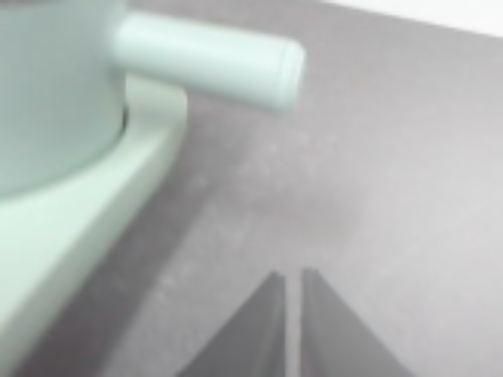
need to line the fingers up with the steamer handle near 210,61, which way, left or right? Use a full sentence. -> To grasp the steamer handle near 210,61, the jaws have to slide left.
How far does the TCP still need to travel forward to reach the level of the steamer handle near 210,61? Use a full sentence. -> The steamer handle near 210,61 lies ahead of the gripper tips, along the gripper axis, by 15.0cm.
